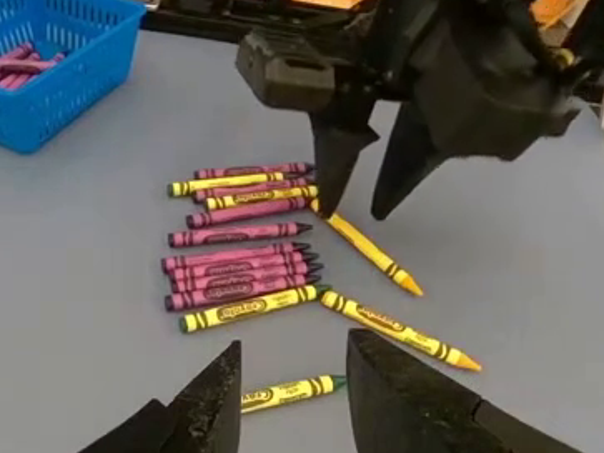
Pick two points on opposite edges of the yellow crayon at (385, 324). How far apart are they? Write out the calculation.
Real span ≈ 9.0 cm
Opposite edges: (324, 296), (479, 368)
Span in the image = √((479 − 324)² + (368 − 296)²) = 171 px
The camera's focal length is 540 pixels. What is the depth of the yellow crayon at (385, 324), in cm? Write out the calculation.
Distance = focal length × real span ÷ span in the image = 540 × 9.0 ÷ 171 = 28.4 cm
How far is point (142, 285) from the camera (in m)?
0.299
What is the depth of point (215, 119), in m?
0.412
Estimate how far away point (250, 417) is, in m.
0.256
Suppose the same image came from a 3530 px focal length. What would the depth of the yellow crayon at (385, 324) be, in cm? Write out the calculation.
Distance = focal length × real span ÷ span in the image = 3530 × 9.0 ÷ 171 = 185.8 cm
